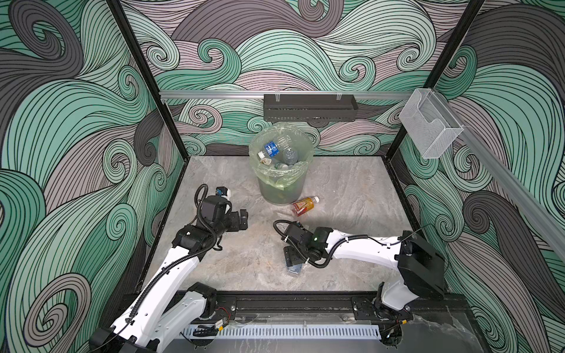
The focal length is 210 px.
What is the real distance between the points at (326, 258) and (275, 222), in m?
0.196
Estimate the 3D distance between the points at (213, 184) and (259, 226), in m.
0.348
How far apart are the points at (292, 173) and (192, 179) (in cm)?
61.3
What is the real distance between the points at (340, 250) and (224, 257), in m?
0.517
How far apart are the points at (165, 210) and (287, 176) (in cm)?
66.3
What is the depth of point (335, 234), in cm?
57.5
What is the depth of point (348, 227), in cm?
94.9
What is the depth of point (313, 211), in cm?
100.3
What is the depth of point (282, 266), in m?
0.846
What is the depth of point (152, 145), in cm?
96.2
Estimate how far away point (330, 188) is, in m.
1.095
